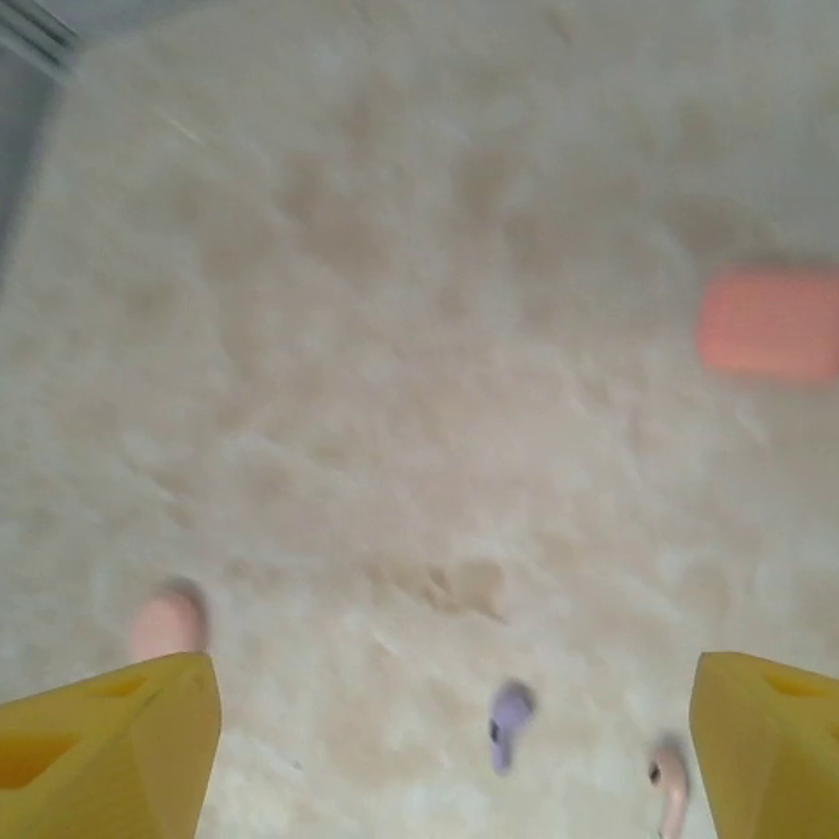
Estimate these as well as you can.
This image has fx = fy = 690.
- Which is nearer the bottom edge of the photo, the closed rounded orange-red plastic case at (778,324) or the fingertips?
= the fingertips
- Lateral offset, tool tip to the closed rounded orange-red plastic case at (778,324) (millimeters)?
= right: 127
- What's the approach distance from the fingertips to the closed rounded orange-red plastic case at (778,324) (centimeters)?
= 18.7
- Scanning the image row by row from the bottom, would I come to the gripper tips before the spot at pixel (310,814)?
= no
